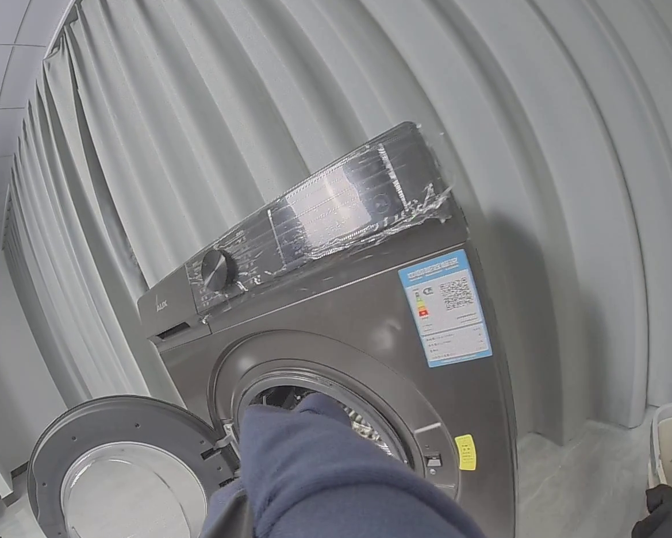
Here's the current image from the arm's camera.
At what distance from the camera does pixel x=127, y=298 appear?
1.281 metres

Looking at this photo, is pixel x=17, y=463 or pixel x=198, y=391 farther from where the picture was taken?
pixel x=17, y=463

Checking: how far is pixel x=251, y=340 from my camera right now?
0.421 metres

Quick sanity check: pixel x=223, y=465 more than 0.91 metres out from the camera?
no

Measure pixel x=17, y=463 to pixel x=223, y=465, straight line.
4.224 metres

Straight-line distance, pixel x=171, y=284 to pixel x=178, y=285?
0.023 metres

